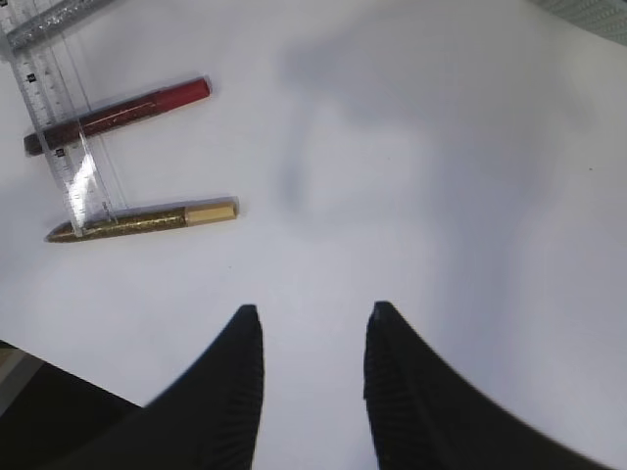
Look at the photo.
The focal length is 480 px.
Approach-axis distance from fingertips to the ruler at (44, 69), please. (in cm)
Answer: around 23.4 centimetres
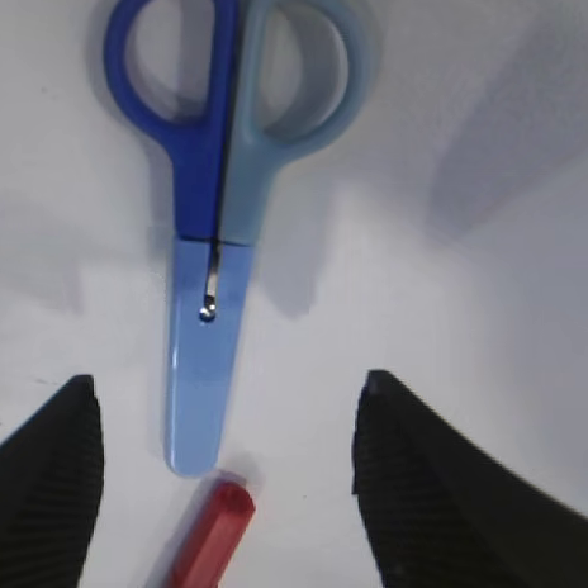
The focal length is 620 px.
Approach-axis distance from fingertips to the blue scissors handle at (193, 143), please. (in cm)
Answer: around 2.9 centimetres
